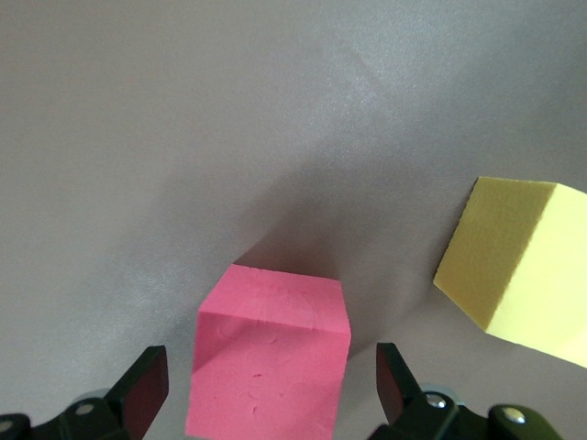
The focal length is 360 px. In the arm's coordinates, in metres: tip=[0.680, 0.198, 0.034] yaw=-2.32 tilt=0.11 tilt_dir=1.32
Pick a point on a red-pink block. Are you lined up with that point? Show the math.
Red-pink block: pixel (270, 362)
Spot straight below the gripper: (272, 350)
Offset right in the image ≈ 0.002 m
Offset up in the image ≈ 0.008 m (measured in the arm's xy plane; from this camera angle, the point appears below the landing spot)
Image right, in the arm's axes = (cos(yaw), sin(yaw)) = (cos(-2.32), sin(-2.32)) = (-0.681, -0.732)
Image up, in the arm's axes = (-sin(yaw), cos(yaw)) = (0.732, -0.681)
Move = offset right × image right + offset up × image up = 0.002 × (-0.681, -0.732) + 0.008 × (0.732, -0.681) = (0.004, -0.007) m
Target = tip + move = (0.680, 0.198) + (0.004, -0.007) = (0.684, 0.191) m
Length of the move = √(0.004² + (-0.007)²) = 0.008 m
Lined up (within 0.02 m)? 0.008 < 0.02, so yes
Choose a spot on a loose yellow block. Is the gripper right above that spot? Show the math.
Loose yellow block: pixel (515, 269)
Spot straight below the gripper: (272, 350)
Offset right in the image ≈ 0.094 m
Offset up in the image ≈ 0.045 m
Image right, in the arm's axes = (cos(yaw), sin(yaw)) = (cos(-2.32), sin(-2.32)) = (-0.681, -0.732)
Image up, in the arm's axes = (-sin(yaw), cos(yaw)) = (0.732, -0.681)
Move = offset right × image right + offset up × image up = 0.094 × (-0.681, -0.732) + 0.045 × (0.732, -0.681) = (-0.031, -0.099) m
Target = tip + move = (0.680, 0.198) + (-0.031, -0.099) = (0.649, 0.099) m
Length of the move = √((-0.031)² + (-0.099)²) = 0.104 m
Lined up (within 0.02 m)? 0.104 ≥ 0.02, so no
